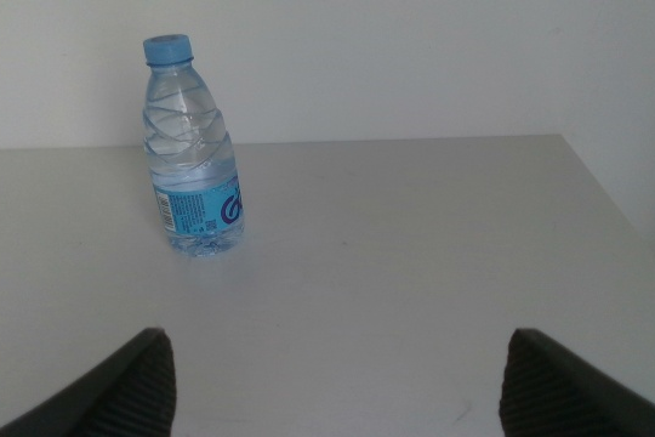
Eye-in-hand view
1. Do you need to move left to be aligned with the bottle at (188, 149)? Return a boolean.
true
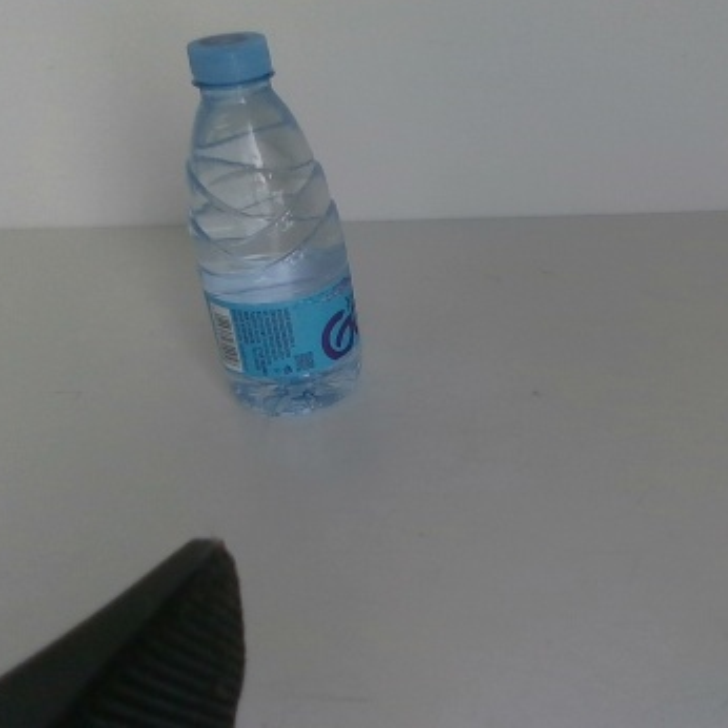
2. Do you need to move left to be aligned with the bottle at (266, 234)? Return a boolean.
true
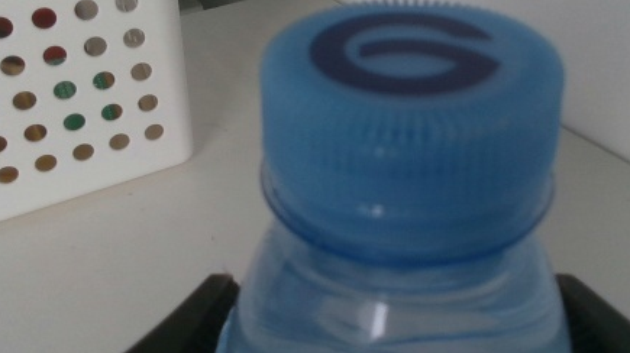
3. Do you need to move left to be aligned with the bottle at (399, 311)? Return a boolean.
false
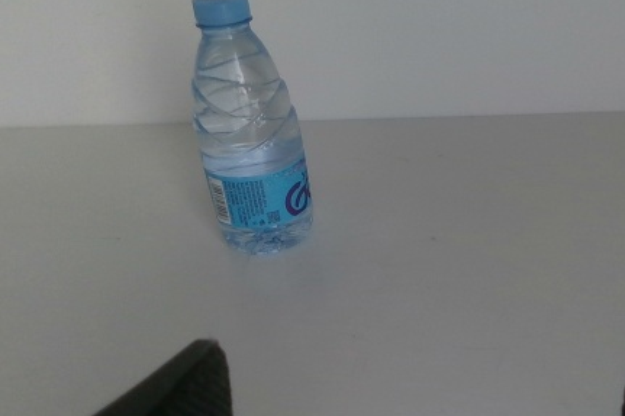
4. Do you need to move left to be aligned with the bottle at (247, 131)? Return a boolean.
true
